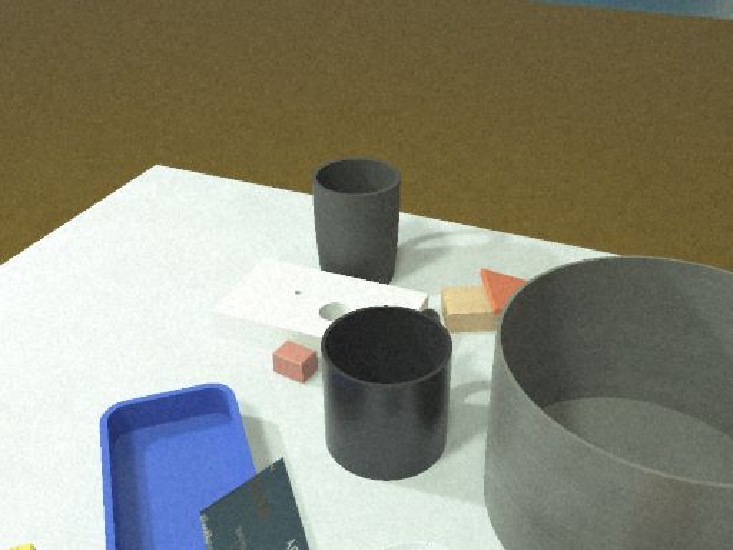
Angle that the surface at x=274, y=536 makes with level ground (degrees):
74°
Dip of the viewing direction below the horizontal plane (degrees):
33°
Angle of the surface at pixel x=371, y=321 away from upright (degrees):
0°
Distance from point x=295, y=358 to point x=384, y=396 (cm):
14.0 cm
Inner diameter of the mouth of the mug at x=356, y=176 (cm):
7.3 cm
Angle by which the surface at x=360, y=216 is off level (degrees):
89°
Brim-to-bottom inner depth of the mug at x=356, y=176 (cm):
9.8 cm
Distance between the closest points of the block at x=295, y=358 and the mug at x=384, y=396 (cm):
4.1 cm
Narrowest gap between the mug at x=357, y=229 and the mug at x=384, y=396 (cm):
12.3 cm
